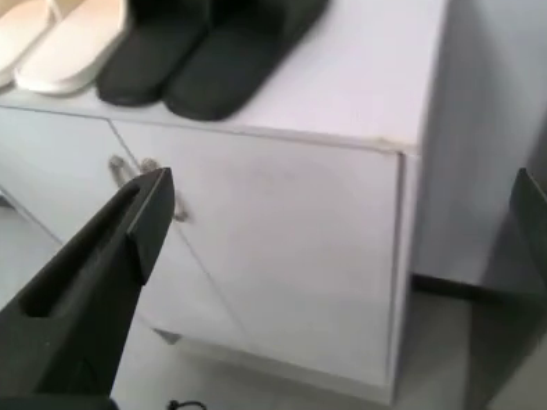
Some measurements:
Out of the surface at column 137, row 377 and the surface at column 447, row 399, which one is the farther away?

The surface at column 137, row 377

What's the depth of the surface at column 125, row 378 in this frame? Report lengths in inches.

38.6 in

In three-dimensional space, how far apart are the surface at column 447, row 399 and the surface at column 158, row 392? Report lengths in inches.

23.0 in

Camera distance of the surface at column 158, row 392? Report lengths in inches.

37.6 in

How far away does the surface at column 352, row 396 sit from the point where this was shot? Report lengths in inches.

34.7 in

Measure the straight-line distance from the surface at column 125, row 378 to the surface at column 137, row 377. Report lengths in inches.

1.1 in

